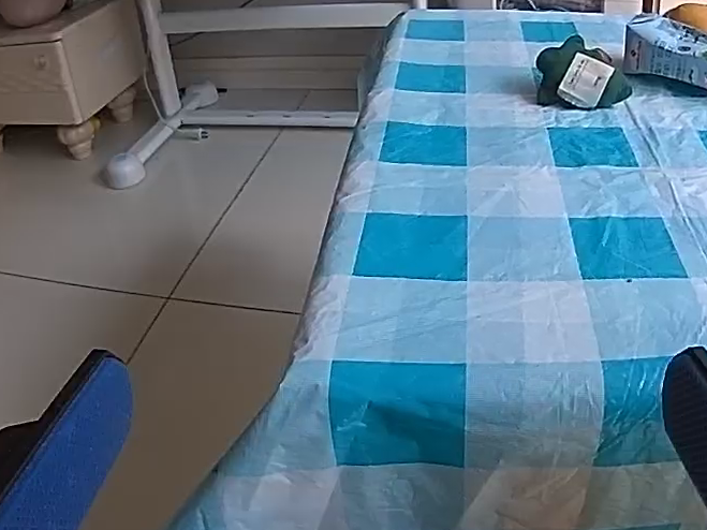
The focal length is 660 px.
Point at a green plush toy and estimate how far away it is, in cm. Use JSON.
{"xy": [556, 61], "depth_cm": 48.5}
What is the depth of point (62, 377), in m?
0.84
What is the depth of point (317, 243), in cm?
109.9
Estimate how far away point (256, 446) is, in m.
0.26
